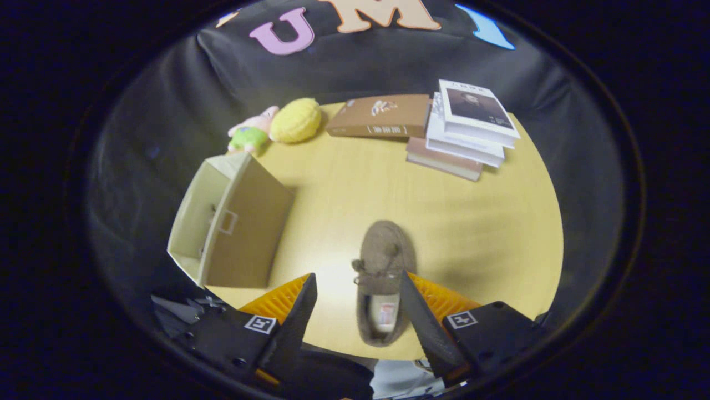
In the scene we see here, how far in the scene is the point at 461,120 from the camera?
0.904 feet

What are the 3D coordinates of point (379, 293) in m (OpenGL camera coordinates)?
(0.026, -0.130, -0.213)

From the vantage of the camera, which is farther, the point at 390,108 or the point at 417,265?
the point at 390,108

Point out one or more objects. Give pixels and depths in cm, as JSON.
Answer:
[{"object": "pale wooden round table", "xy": [471, 222], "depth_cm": 30.1}, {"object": "beige fabric storage box", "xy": [233, 222], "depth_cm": 25.5}, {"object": "fuzzy grey-brown slipper-style shoe", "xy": [383, 278], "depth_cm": 22.0}, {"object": "brown book", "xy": [380, 115], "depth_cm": 39.5}, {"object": "yellow knitted plush", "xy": [295, 120], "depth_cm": 43.0}]

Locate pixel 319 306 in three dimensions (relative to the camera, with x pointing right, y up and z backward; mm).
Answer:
(-73, -212, -287)

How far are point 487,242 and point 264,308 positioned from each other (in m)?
0.354

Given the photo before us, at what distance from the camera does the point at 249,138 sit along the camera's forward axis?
19.31 inches

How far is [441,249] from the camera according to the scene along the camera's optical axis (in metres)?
0.293

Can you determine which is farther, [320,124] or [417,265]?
[320,124]

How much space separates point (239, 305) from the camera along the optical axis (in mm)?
307

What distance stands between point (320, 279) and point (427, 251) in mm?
205

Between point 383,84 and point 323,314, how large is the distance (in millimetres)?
878

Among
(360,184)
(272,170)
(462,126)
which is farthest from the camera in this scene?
(272,170)

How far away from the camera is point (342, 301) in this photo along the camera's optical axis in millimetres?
285

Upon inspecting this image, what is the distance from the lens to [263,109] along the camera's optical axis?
30.19 inches

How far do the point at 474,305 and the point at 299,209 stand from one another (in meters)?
0.379

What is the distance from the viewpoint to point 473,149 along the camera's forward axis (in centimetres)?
28.1

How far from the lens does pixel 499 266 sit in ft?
0.807
